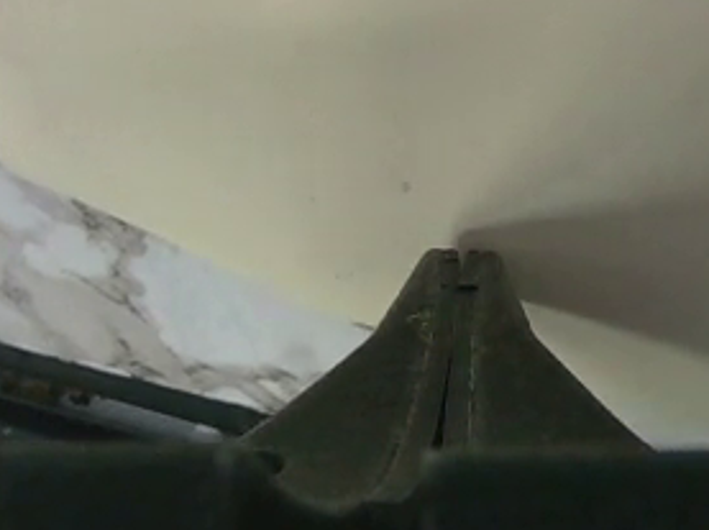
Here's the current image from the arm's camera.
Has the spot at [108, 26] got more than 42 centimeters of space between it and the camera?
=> Nope
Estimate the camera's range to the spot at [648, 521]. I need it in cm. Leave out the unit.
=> 3.3
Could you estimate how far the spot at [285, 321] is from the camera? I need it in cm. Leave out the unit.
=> 19.5
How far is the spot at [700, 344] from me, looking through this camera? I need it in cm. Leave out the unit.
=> 14.2
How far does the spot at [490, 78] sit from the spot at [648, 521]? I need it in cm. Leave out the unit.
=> 10.5
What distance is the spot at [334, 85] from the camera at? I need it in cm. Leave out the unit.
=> 14.8
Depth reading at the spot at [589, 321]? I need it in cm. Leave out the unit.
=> 15.1
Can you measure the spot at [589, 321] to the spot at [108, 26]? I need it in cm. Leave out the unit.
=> 9.0
